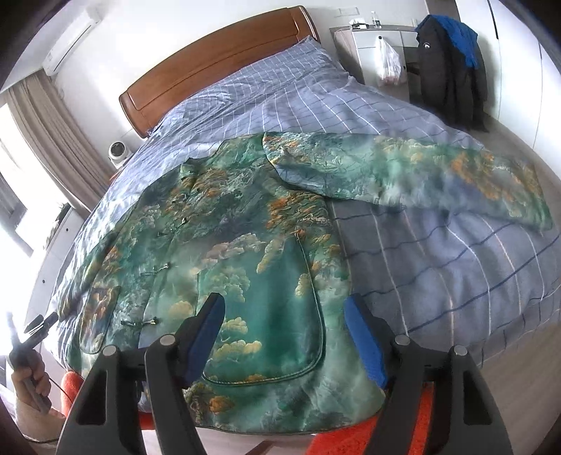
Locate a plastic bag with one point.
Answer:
(387,63)

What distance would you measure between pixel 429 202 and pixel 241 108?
0.890m

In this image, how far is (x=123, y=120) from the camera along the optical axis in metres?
1.461

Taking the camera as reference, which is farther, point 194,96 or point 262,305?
point 194,96

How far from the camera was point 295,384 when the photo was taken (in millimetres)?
138

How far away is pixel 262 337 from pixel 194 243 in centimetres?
18.5

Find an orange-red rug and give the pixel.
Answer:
(351, 441)

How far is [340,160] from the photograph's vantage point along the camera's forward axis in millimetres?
307

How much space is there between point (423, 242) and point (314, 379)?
184mm

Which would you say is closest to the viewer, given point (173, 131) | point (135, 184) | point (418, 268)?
point (418, 268)

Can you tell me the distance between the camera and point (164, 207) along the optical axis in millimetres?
424

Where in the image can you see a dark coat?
(449, 70)

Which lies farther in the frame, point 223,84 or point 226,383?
point 223,84

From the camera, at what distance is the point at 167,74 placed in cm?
118.7

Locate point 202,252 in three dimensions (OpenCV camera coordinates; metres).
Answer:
(-0.109, 0.016, 0.273)

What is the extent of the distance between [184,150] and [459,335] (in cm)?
88.7

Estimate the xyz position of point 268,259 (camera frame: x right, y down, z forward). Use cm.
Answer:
(-1.5, 1.9, 21.7)

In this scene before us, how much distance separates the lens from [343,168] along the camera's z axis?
294 mm

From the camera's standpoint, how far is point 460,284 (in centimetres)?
14.8

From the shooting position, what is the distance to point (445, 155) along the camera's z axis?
229 millimetres

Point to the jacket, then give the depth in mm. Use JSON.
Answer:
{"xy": [245, 245], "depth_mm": 247}
